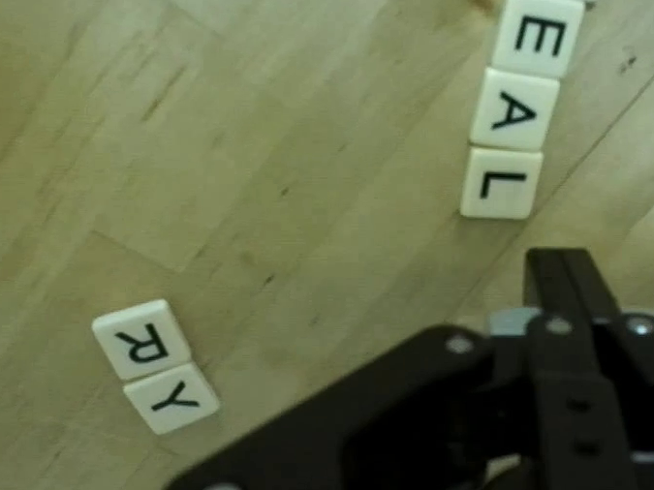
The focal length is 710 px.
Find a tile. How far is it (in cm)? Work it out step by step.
Pixel: (138, 332)
Endpoints: (103, 351), (179, 329)
Apparent size = sqrt((179 - 103)^2 + (351 - 329)^2) = 79 px
Real size ≈ 2.0 cm
Depth = focal length * real size / apparent size = 710 * 2.0 / 79 = 18.0 cm
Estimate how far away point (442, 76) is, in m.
0.168
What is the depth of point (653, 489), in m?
0.090
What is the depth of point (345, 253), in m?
0.184
